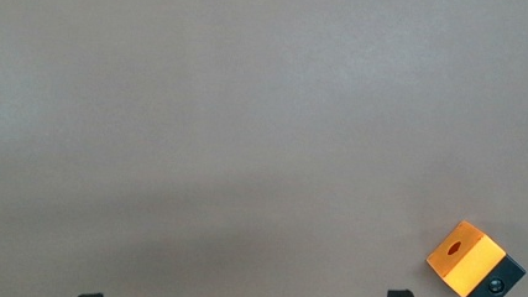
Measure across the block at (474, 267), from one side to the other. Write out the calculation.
Real span ≈ 7.0 cm
Edge pixels: (454, 289), (496, 244)
Apparent span = √((496 - 454)² + (289 - 244)²) = 62 px
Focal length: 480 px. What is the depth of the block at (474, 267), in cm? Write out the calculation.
Depth = focal length · real span / apparent span = 480 · 7.0 / 62 = 54.2 cm
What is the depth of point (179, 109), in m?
0.618
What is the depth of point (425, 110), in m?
0.604
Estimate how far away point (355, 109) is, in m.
0.608
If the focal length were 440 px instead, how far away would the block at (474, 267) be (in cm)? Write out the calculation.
Depth = focal length · real span / apparent span = 440 · 7.0 / 62 = 49.7 cm
